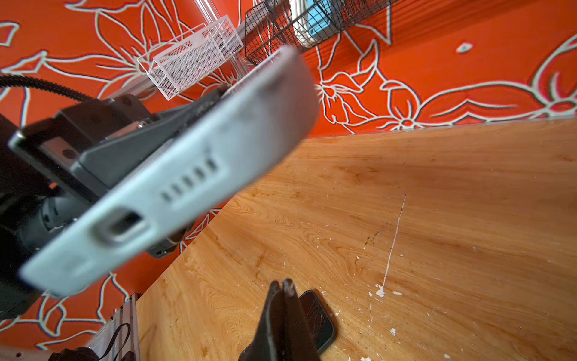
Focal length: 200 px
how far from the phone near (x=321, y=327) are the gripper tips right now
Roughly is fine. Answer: 24 centimetres
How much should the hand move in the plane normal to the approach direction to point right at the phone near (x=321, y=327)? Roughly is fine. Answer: 6 centimetres to the right and 21 centimetres down
